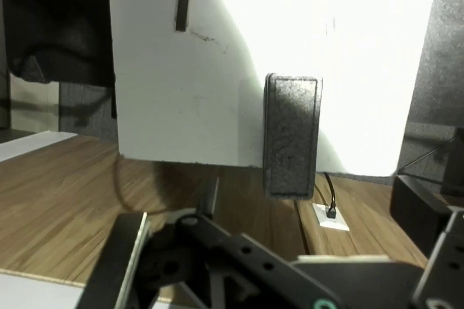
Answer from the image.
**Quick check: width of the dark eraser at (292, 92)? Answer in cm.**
About 5.3 cm

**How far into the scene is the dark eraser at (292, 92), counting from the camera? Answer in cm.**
About 31.0 cm

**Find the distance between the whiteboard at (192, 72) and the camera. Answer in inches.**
About 12.7 in

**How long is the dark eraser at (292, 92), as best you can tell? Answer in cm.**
About 12.5 cm

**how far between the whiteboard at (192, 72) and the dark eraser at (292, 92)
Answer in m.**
About 0.103 m

